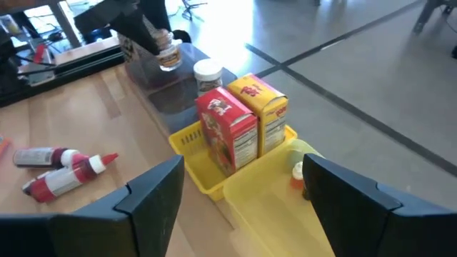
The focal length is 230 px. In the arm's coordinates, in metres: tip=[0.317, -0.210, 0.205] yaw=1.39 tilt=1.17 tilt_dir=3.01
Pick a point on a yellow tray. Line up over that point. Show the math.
Yellow tray: pixel (268, 196)
Going straight down, the gripper lands: below the image
Gap right in the image ≈ 0.023 m
Gap up in the image ≈ 0.098 m
Image right, in the arm's axes = (cos(yaw), sin(yaw)) = (cos(1.39), sin(1.39)) = (0.180, 0.984)
Image up, in the arm's axes = (-sin(yaw), cos(yaw)) = (-0.984, 0.180)
Move = gap right × image right + gap up × image up = 0.023 × (0.180, 0.984) + 0.098 × (-0.984, 0.180) = (-0.092, 0.040) m
Goal = tip + move = (0.317, -0.210) + (-0.092, 0.040) = (0.225, -0.170) m
Distance to move = √((-0.092)² + 0.040²) = 0.100 m
Lined up to begin with (within 0.02 m)? 0.100 ≥ 0.02, so no
